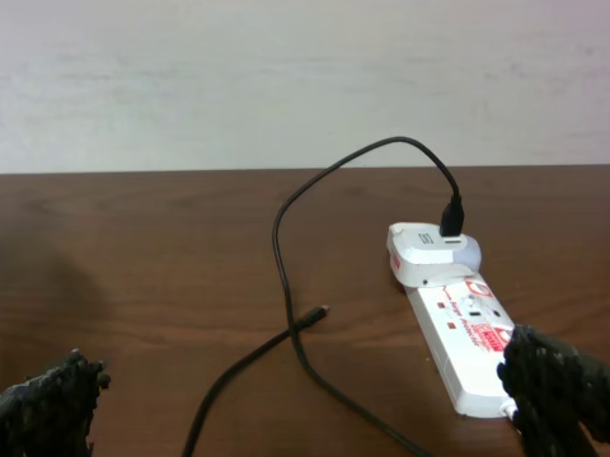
sensor-to-point at x=325, y=267 distance - 40.7 centimetres
sensor-to-point at x=19, y=418 distance - 6.8 centimetres
sensor-to-point at x=223, y=174 distance - 59.2 centimetres
sensor-to-point at x=491, y=156 distance - 61.3 centimetres
sensor-to-point at x=186, y=413 distance - 26.7 centimetres
